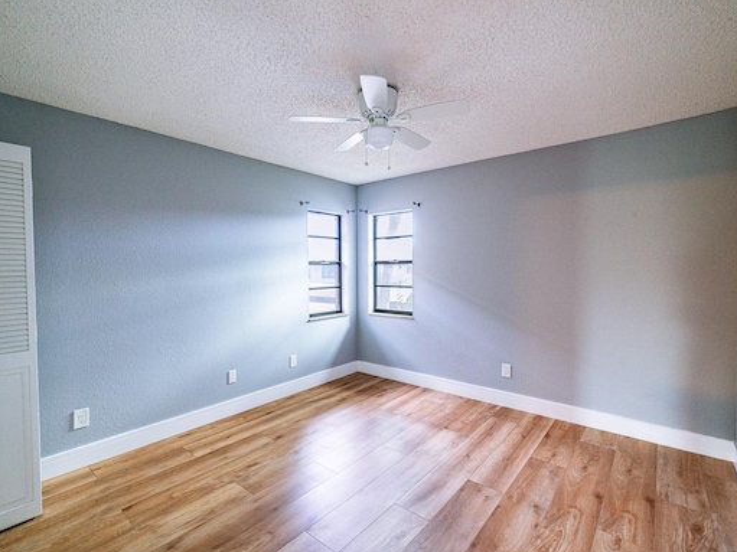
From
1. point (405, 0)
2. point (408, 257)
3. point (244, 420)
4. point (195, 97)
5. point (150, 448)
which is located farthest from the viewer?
point (408, 257)

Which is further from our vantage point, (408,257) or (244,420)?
(408,257)

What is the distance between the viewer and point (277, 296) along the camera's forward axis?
3880 millimetres

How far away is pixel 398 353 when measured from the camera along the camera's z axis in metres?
4.47

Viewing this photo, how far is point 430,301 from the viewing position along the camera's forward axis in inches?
165

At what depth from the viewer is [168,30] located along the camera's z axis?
168 centimetres

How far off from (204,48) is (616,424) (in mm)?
4043

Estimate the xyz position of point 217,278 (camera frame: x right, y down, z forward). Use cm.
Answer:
(-145, 3, 336)

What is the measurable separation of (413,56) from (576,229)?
7.37 ft

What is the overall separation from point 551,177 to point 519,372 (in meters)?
1.91

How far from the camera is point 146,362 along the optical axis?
2.89m

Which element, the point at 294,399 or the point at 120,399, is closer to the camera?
the point at 120,399

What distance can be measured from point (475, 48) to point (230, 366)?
10.6 feet

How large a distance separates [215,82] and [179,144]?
1.18m

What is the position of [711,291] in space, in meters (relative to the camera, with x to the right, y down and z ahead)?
(2.56, 0.12, 2.62)

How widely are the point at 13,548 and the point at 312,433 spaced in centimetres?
183

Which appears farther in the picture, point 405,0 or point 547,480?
point 547,480

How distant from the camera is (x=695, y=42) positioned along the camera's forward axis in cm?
178

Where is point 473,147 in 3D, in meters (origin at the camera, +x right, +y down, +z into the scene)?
(1.00, -1.22, 3.34)

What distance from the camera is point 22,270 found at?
2028 millimetres

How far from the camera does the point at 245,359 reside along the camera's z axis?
3565 millimetres

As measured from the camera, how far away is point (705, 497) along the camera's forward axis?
2.14 metres

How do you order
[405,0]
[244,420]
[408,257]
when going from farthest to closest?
[408,257] > [244,420] > [405,0]
